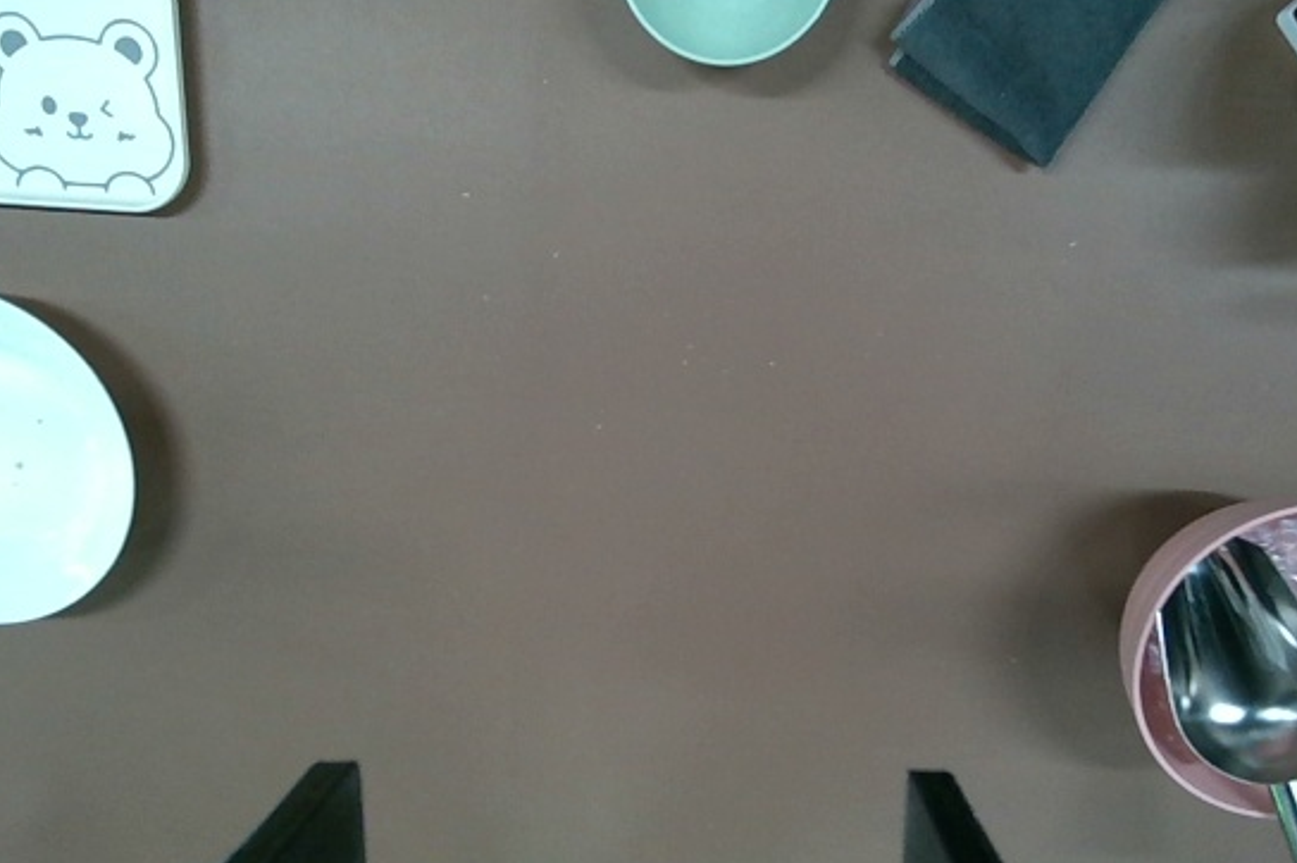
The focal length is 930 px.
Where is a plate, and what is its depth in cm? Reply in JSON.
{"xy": [32, 444], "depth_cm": 61.1}
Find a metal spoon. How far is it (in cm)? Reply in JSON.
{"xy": [1260, 690], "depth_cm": 54.6}
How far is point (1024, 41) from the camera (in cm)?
52.1
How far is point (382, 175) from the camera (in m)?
0.567
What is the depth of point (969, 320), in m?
0.577
